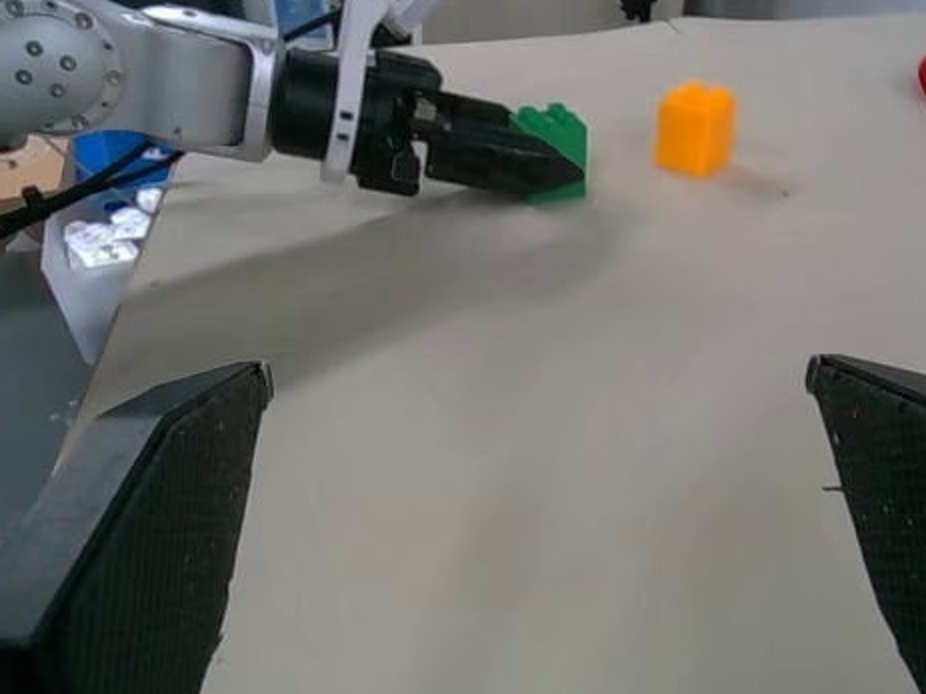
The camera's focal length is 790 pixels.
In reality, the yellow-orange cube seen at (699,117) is 1.6 in wide.
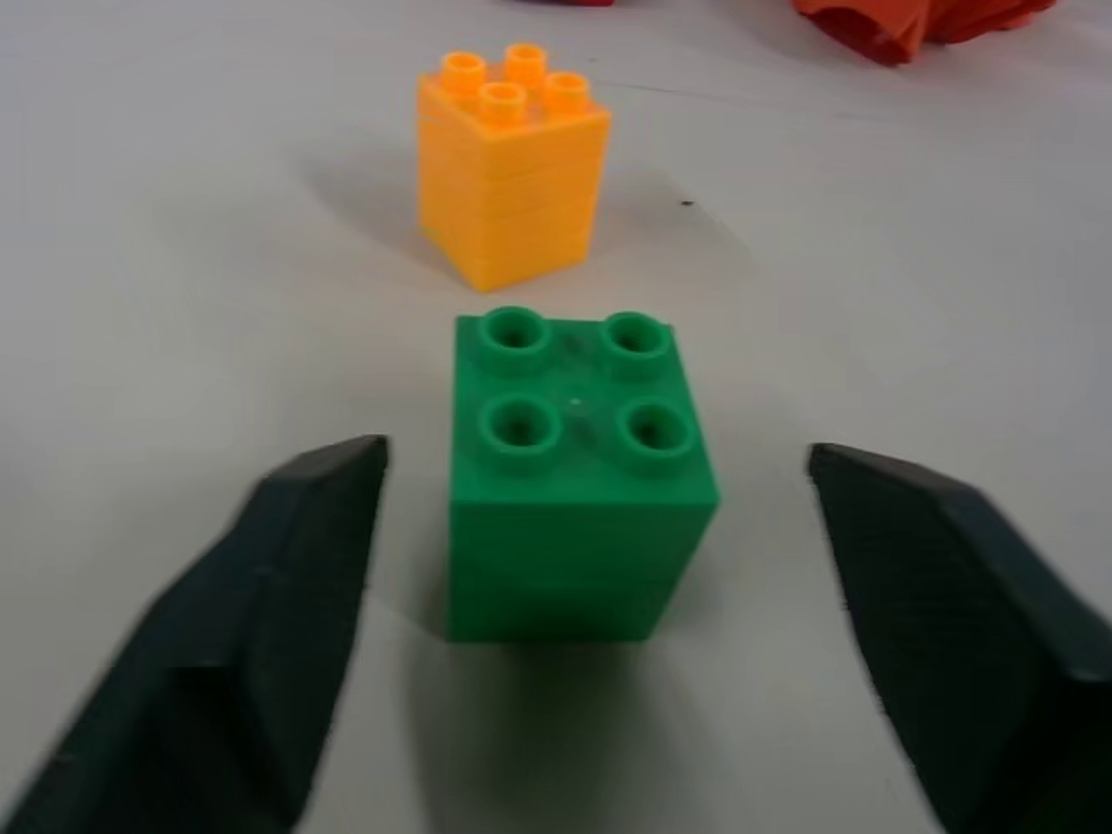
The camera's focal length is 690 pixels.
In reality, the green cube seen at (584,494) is 1.3 in wide.
